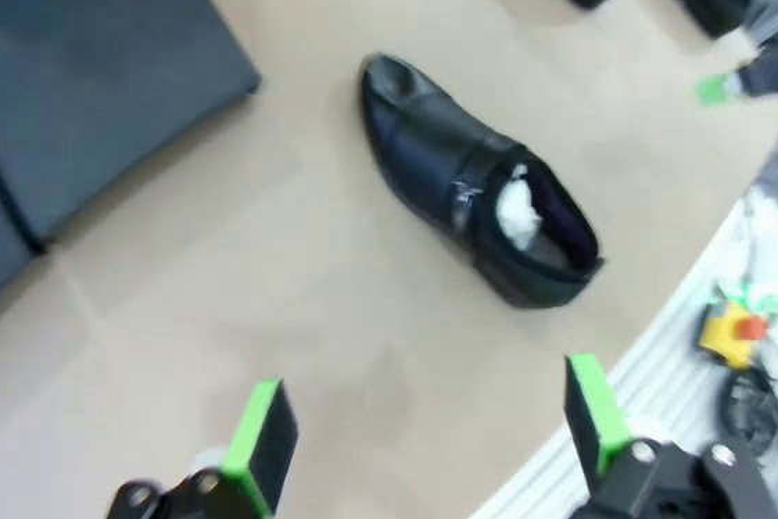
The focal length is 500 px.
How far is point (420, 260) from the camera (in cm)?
43.4
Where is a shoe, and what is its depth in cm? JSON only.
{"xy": [473, 203], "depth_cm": 37.6}
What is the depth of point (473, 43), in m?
0.50
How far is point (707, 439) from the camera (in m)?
0.63
